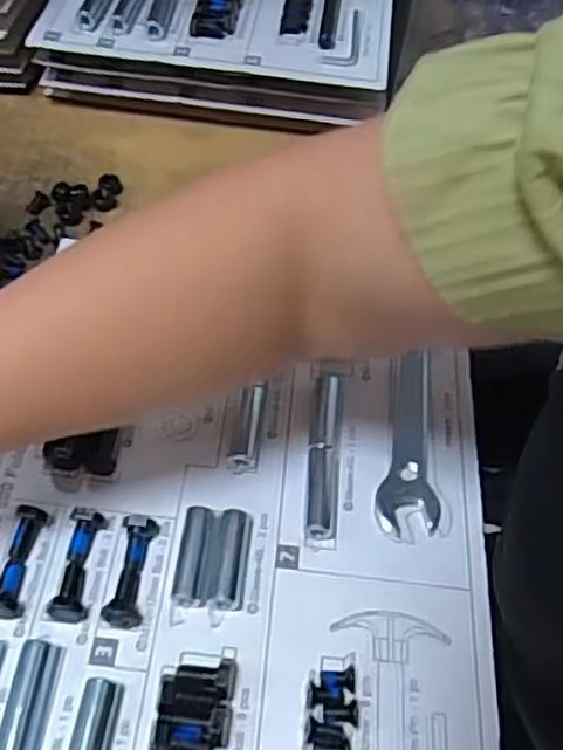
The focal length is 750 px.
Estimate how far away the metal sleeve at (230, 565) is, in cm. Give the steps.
Edges: (237, 509), (225, 610)
Actual size ≈ 5.2 cm
Apparent size = √((237 − 225)² + (610 − 509)²) = 102 px
Depth = focal length × actual size ÷ apparent size = 750 × 5.2 ÷ 102 = 38.2 cm
